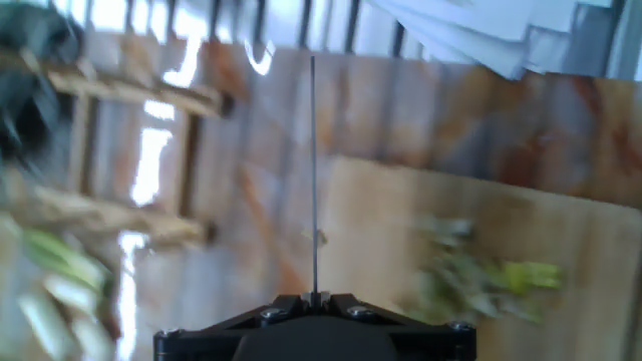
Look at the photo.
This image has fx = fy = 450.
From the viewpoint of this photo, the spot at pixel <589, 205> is 0.335 m away.
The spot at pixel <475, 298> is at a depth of 0.348 m.
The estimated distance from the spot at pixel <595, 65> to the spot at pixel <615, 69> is 0.015 m.
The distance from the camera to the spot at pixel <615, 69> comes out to 0.345 m.
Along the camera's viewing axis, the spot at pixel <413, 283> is 0.355 m out.
